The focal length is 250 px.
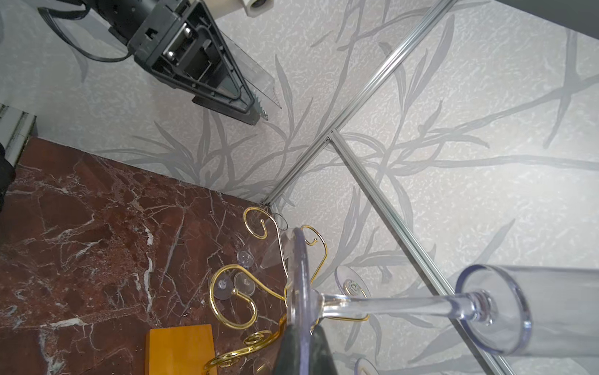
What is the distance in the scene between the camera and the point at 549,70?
57.4 cm

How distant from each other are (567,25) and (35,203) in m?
1.178

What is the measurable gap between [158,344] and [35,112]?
57.4 cm

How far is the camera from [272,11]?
62.4cm

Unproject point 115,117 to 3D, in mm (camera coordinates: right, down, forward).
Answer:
(-478, -169, 648)

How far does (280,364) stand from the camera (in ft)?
0.233

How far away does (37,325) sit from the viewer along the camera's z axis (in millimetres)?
361

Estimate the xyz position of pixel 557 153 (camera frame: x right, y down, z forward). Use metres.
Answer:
(0.559, -0.068, 0.531)

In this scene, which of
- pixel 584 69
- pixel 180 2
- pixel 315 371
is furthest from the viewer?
pixel 584 69

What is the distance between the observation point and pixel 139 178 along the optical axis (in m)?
0.669

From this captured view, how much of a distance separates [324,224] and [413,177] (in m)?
0.333

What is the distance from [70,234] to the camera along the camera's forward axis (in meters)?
0.470

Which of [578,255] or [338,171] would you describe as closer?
[578,255]

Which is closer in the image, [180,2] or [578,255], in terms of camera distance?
[180,2]

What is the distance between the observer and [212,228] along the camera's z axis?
0.736 metres

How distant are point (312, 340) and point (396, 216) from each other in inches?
26.03

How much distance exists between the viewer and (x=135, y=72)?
0.600 m

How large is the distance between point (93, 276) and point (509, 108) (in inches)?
38.15

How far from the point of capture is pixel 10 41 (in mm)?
489

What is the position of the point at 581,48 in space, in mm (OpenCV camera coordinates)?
(621, -285, 547)

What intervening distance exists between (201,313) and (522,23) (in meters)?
1.022

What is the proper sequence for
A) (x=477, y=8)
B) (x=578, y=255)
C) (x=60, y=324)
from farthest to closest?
(x=477, y=8) > (x=578, y=255) > (x=60, y=324)

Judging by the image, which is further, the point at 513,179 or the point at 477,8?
the point at 477,8
